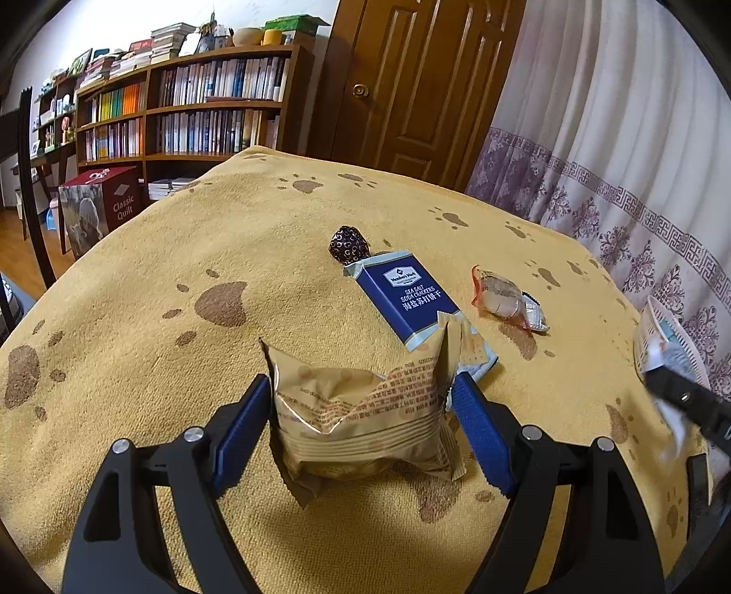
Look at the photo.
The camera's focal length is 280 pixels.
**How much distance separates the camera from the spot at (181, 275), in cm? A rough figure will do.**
18 cm.

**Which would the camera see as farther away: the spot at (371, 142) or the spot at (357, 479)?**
The spot at (371, 142).

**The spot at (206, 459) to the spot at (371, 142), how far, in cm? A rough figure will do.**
139 cm.

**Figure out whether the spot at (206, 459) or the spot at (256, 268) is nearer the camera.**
The spot at (206, 459).

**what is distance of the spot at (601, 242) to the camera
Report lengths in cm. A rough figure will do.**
50 cm.

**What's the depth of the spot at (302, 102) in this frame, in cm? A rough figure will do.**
103 cm.

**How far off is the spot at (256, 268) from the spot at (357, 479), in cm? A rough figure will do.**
16 cm.

